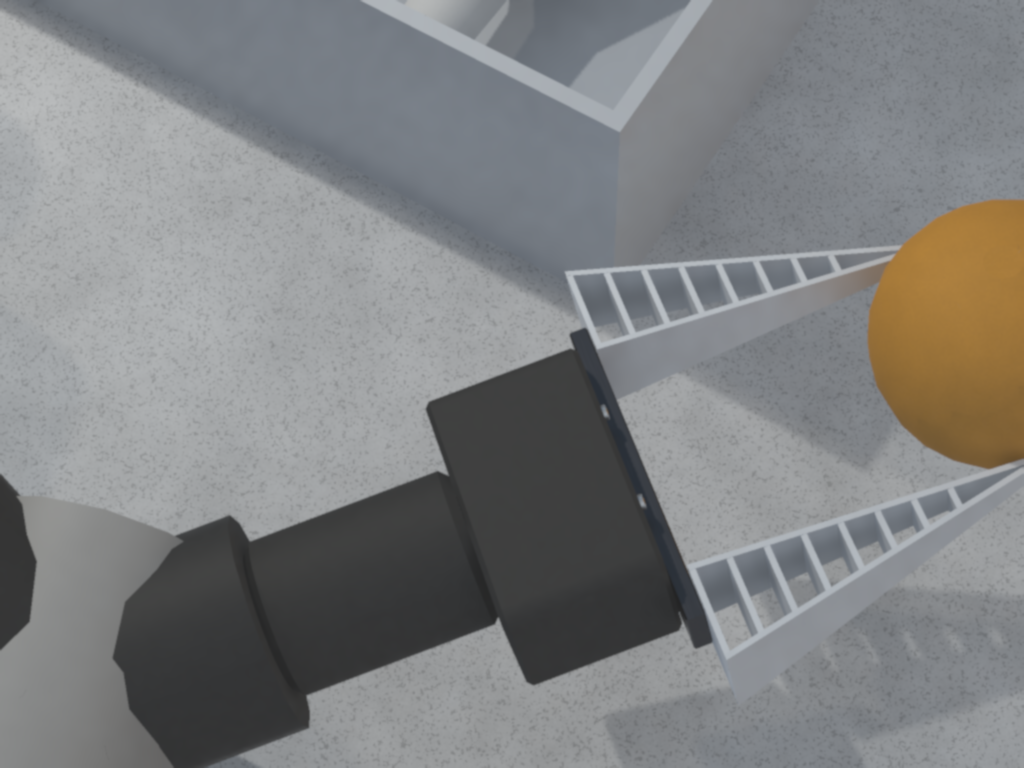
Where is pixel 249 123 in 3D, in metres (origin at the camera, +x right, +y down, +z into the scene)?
(-0.103, -0.102, 0.866)

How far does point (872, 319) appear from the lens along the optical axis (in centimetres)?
66.5

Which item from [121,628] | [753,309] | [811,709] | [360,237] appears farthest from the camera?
[360,237]

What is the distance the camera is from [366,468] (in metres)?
0.799

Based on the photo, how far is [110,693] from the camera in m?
0.633

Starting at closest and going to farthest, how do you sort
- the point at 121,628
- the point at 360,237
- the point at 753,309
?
the point at 121,628 → the point at 753,309 → the point at 360,237

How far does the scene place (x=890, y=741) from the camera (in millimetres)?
751

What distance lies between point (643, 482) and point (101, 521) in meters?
0.161

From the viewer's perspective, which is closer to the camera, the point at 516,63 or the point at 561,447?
the point at 561,447

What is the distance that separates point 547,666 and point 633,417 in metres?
0.172

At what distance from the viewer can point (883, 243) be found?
2.744ft

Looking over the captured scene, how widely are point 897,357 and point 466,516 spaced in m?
0.135

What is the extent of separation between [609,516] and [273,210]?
26.2 cm

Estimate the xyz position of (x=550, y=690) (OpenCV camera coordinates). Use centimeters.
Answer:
(1.3, 10.6, 76.1)

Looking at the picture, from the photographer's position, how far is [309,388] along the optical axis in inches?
32.05

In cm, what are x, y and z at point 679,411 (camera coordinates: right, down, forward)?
(6.1, 1.0, 80.7)

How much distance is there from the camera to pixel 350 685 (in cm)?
76.3

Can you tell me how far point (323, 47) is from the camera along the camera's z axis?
78.7cm

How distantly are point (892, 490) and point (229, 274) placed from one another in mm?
260

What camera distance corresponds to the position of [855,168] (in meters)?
0.851

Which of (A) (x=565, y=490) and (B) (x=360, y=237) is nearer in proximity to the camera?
(A) (x=565, y=490)

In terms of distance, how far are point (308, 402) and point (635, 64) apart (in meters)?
0.191

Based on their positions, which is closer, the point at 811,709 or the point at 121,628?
the point at 121,628
